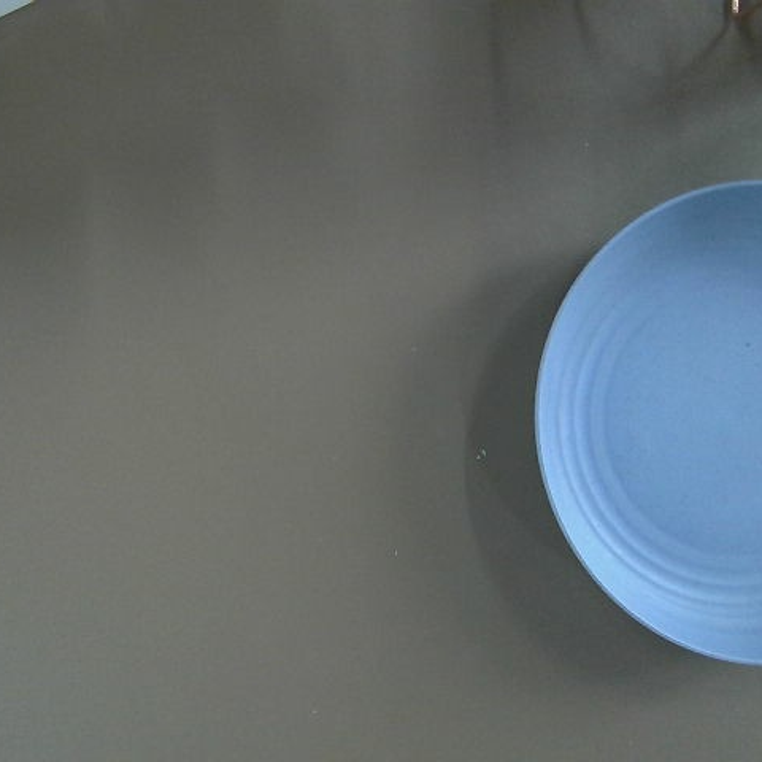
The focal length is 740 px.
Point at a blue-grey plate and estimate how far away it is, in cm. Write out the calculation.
Pixel: (662, 404)
Edges: (664, 205), (664, 635)
Apparent span = 635 − 205 = 430 px
Physical span ≈ 20.0 cm
Distance from the camera = focal length × physical span ÷ apparent span = 740 × 20.0 ÷ 430 = 34.4 cm
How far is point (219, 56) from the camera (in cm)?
36.3
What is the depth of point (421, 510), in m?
0.360
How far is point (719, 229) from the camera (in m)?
0.358
